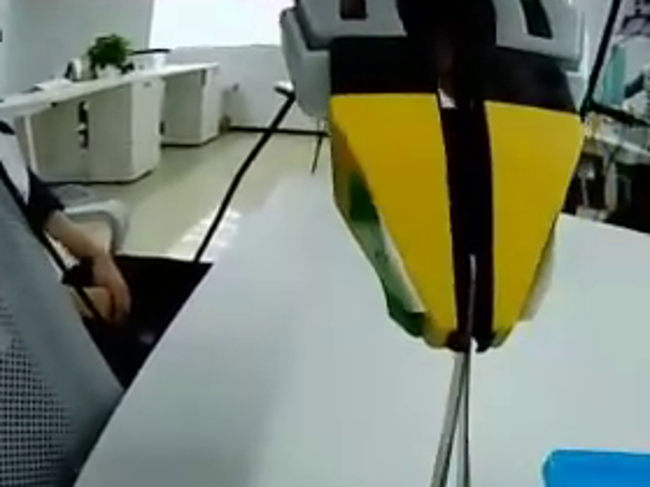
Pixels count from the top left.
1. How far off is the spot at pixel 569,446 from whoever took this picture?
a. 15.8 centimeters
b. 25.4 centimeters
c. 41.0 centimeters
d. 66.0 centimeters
b.
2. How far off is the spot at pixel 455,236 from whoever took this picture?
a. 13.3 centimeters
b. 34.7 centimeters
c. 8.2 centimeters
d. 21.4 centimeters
c.
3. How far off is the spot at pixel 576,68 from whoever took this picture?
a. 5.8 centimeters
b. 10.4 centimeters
b.
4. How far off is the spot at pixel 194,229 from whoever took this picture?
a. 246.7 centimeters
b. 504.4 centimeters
a.
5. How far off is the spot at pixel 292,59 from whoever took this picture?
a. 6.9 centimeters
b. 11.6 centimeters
b.
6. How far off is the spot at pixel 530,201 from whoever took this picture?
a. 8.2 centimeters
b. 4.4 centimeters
a.
